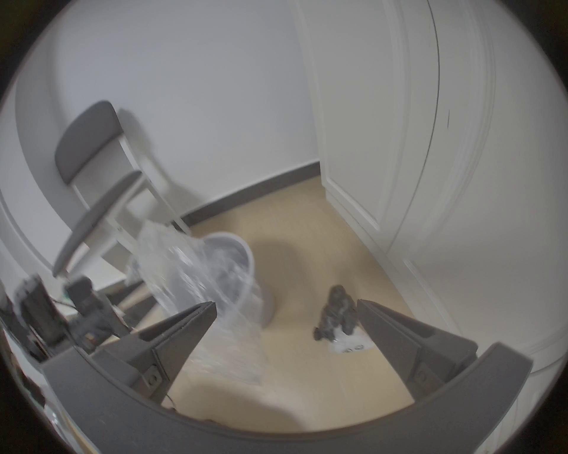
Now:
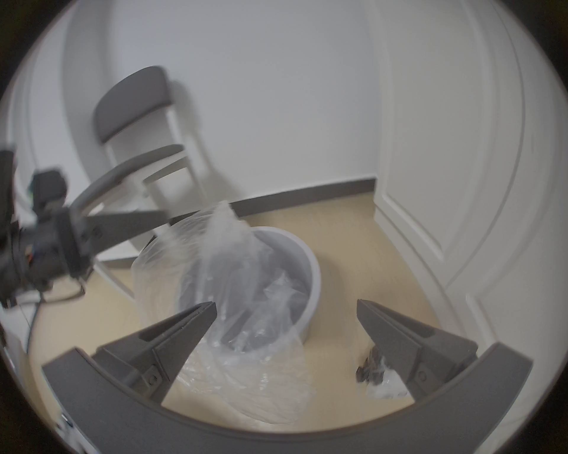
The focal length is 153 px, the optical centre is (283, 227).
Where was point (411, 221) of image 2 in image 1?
[350, 199]
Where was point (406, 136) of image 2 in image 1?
[332, 125]
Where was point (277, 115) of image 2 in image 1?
[219, 122]
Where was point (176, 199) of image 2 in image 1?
[146, 218]
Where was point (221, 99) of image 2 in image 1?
[165, 119]
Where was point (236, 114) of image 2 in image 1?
[181, 129]
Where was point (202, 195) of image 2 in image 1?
[168, 209]
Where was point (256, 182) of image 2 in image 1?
[213, 186]
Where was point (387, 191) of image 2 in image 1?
[329, 175]
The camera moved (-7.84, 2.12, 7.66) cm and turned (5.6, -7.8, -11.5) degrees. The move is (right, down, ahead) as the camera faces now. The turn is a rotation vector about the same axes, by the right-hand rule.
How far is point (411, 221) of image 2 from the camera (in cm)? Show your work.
Match in image 1: (350, 199)
Lens distortion: too large to triangulate
Depth by eye ≈ 35.7 cm
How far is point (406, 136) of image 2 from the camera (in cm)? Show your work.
Match in image 1: (332, 125)
Lens distortion: too large to triangulate
Depth by eye ≈ 28.5 cm
